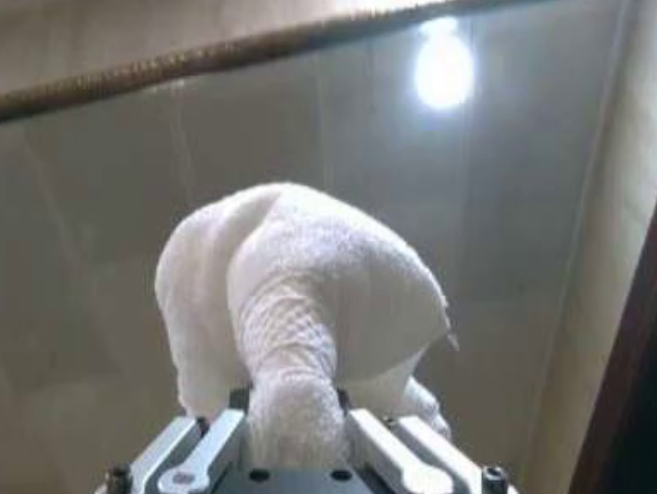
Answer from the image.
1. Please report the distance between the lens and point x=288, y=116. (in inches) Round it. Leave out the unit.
43
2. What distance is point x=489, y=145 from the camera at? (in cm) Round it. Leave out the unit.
122
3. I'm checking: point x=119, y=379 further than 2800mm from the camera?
No
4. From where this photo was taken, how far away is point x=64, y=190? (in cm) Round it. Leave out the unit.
108
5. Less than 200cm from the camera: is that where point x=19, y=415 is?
Yes
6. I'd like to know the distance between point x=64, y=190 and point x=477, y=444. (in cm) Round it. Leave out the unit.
133
